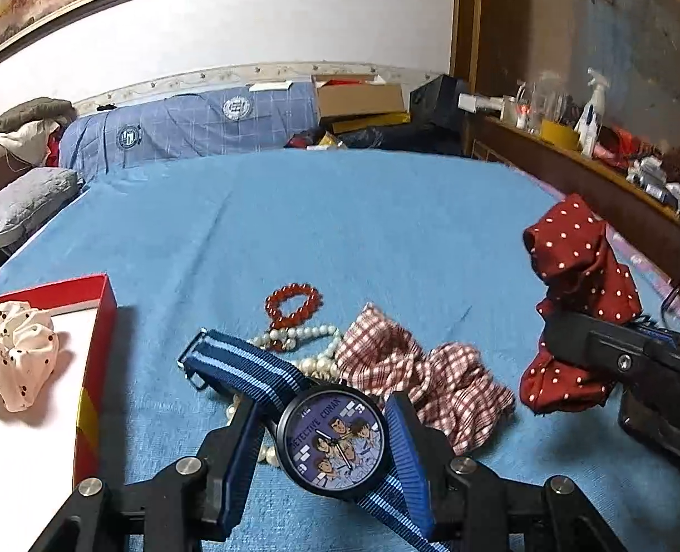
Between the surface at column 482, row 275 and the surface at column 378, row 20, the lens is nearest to the surface at column 482, row 275.
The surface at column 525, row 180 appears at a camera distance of 601 mm.
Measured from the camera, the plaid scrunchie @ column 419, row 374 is 153 mm away.
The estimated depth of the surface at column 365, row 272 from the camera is 287 mm.
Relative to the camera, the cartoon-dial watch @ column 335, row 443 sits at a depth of 103 mm.
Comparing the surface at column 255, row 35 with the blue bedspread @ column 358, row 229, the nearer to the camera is the blue bedspread @ column 358, row 229.
